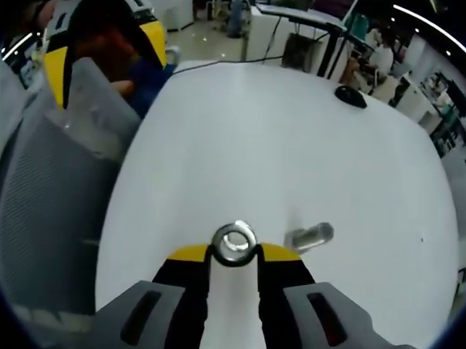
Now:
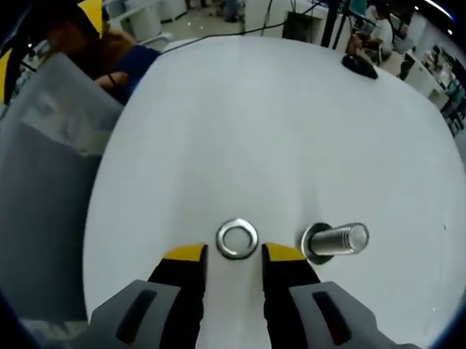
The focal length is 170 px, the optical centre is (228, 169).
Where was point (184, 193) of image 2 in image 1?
[197, 200]
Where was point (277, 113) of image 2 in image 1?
[272, 140]
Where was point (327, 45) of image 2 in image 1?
[324, 70]
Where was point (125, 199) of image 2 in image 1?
[145, 202]
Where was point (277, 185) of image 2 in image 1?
[269, 198]
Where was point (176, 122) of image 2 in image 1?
[190, 142]
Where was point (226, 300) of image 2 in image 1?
[227, 285]
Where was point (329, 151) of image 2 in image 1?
[312, 173]
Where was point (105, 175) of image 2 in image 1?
[125, 180]
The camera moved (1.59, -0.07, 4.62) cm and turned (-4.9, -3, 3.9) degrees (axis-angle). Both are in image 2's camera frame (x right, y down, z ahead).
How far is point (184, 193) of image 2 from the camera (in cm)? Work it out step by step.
In image 1: (197, 200)
Lens distortion: small
Without the rotation = (197, 200) rotated by (4.9, 3, -3.9) degrees = (208, 187)
Shift in x = 208 - 184 = 24 px
Pixels from centre = 208 - 228 = -20 px
Depth = (focal length * move right - pixels from centre * move ahead) / shift = (170 * 1.59 - (-20) * 4.62) / 24 = (270.3 - (-92.4)) / 24 = 362.7 / 24 = 15.1 cm
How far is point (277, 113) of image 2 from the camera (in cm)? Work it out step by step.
In image 1: (272, 140)
Lens distortion: small
Without the rotation = (272, 140) rotated by (4.9, 3, -3.9) degrees = (280, 121)
Shift in y = 121 - 113 = 8 px, too small to triangulate
Estimated depth ≈ 18.8 cm
